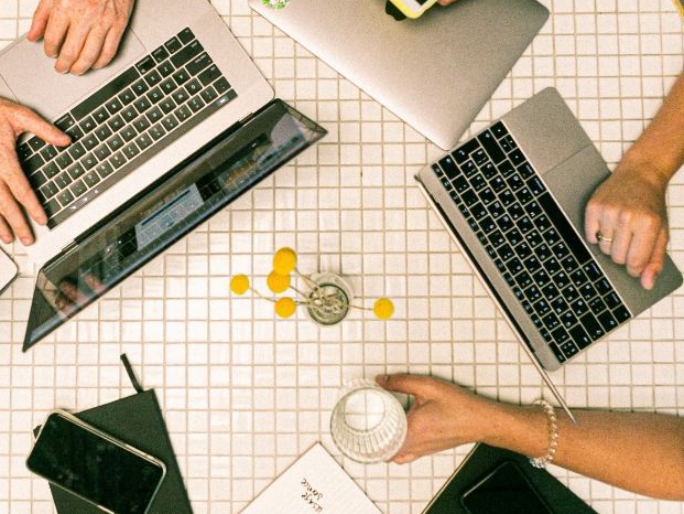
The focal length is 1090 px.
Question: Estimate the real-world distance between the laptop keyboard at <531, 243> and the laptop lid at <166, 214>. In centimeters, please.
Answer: About 39.5 cm.

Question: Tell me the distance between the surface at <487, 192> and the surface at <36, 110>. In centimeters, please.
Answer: About 50.3 cm.

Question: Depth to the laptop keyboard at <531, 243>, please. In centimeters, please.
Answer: About 118.1 cm.

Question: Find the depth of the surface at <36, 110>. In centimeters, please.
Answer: About 120.9 cm.

